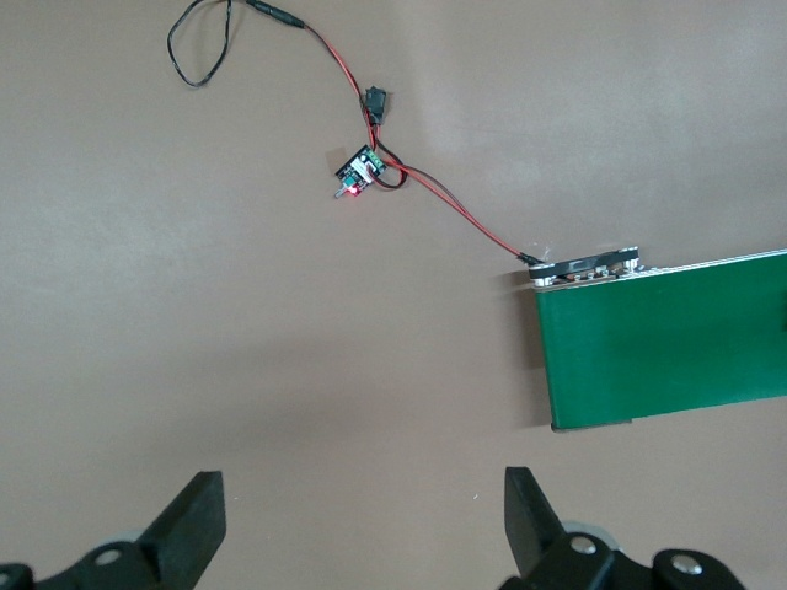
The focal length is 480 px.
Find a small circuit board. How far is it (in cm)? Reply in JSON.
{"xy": [364, 166], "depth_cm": 53.6}
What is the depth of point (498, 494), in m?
0.590
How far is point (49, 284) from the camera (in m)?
0.578
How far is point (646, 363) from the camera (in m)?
0.489
